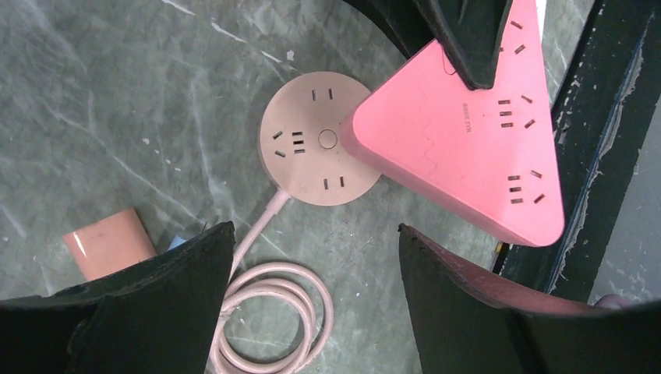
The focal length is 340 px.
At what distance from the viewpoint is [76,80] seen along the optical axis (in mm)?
233

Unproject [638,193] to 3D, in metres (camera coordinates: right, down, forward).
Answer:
(0.347, 0.005, 0.373)

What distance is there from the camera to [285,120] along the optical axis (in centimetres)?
24.3

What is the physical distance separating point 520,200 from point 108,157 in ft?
0.888

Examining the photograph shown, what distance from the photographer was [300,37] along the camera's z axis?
27.2cm

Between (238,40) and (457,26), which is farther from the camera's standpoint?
(238,40)

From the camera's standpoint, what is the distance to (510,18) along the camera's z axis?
0.183 metres

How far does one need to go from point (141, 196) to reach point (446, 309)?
234mm

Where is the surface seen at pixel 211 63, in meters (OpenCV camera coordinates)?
(-0.090, -0.096, 0.256)

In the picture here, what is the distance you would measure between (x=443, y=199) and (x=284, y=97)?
133 millimetres

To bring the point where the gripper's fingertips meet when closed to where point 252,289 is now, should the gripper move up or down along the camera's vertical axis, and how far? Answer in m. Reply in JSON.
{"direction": "down", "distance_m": 0.059}

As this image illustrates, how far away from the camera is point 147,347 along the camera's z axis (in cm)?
7.9

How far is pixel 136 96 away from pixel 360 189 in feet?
0.587

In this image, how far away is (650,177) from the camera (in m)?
0.377

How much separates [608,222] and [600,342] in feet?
1.371

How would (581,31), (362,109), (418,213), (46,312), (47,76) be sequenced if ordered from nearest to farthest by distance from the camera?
1. (46,312)
2. (362,109)
3. (47,76)
4. (418,213)
5. (581,31)

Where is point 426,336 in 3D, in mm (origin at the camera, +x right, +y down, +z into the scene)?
(31, 47, 106)

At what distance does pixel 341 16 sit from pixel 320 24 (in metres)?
0.020

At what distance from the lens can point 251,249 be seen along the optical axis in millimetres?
270

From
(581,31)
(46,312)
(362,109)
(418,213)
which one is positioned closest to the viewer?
(46,312)

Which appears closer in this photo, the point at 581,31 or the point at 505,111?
the point at 505,111

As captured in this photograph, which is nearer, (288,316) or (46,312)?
(46,312)

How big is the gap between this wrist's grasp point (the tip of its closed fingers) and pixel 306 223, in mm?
132

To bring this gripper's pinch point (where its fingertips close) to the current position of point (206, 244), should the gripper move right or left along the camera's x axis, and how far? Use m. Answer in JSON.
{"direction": "left", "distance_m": 0.036}

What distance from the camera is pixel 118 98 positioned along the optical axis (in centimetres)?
24.0

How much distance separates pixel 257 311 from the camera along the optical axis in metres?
0.273

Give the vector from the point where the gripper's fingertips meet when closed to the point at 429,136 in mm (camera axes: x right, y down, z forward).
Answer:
(57, -44, 24)
